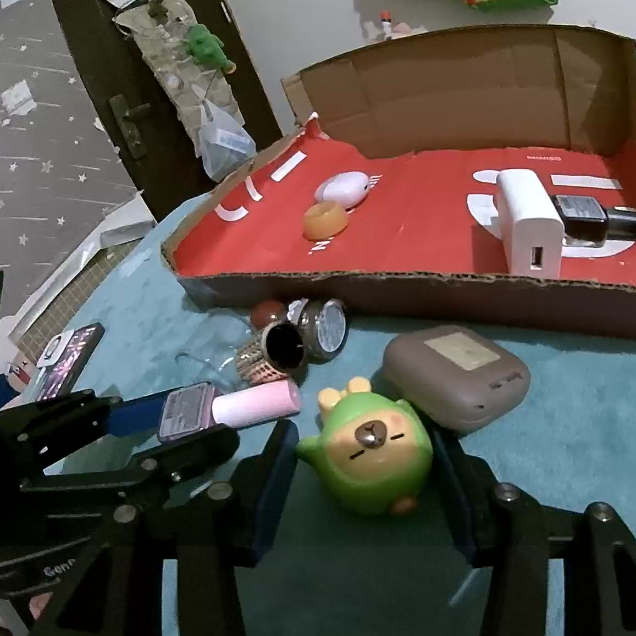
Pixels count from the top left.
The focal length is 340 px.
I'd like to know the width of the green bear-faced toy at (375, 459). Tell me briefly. 3.8 centimetres wide.
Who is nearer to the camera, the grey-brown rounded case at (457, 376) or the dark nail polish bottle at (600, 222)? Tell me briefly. Should be the grey-brown rounded case.
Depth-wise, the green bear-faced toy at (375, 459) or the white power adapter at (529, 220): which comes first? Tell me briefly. Looks like the green bear-faced toy.
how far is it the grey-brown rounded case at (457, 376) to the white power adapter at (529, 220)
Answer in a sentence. It comes to 8.1 centimetres.
